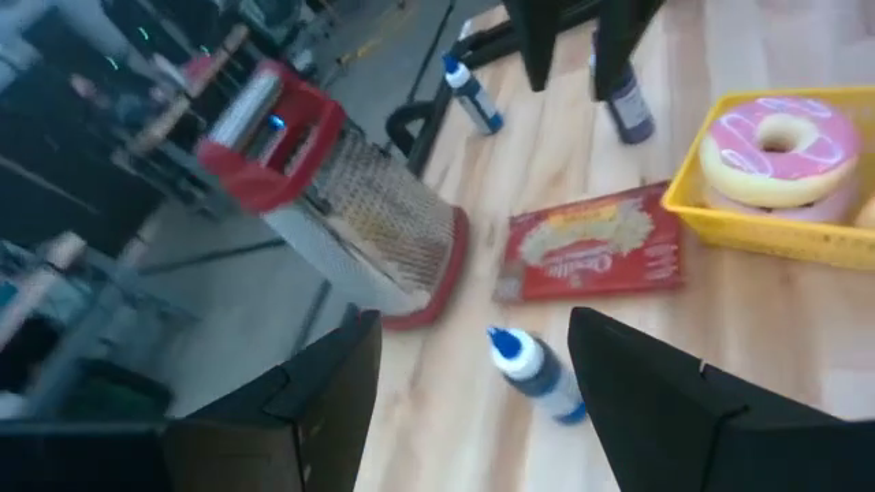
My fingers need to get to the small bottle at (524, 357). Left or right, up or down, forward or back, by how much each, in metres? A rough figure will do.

right 0.04 metres, then down 0.09 metres, then forward 0.13 metres

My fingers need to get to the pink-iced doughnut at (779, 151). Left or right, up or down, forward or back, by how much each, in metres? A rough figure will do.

right 0.21 metres, then up 0.02 metres, then forward 0.20 metres

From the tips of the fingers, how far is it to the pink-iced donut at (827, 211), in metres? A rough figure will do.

approx. 0.28 metres

